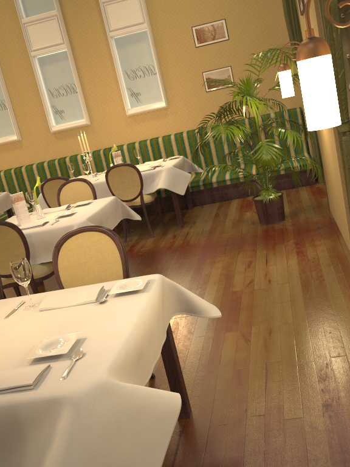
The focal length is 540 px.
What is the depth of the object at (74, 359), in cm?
179.2
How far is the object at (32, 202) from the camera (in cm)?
517.6
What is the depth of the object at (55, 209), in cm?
515.3
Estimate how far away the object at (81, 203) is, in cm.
513.4
